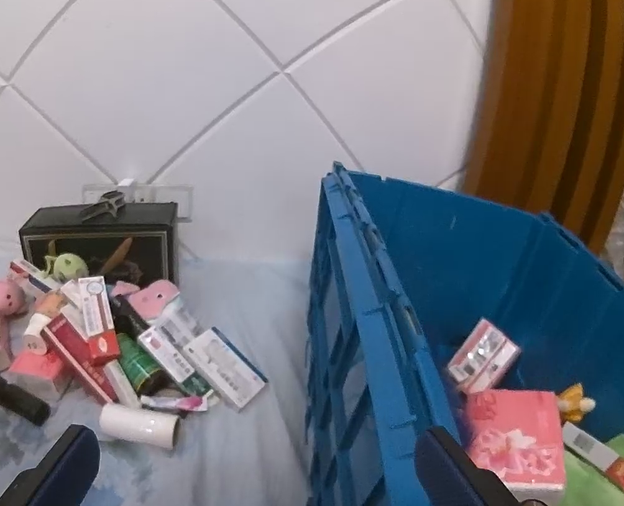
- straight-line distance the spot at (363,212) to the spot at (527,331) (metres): 0.417
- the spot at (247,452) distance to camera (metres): 0.434
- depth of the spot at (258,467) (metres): 0.418
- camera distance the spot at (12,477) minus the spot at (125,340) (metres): -0.186
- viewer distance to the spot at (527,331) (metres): 0.576
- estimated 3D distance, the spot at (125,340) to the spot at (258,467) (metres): 0.260
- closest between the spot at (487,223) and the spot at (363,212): spot at (363,212)
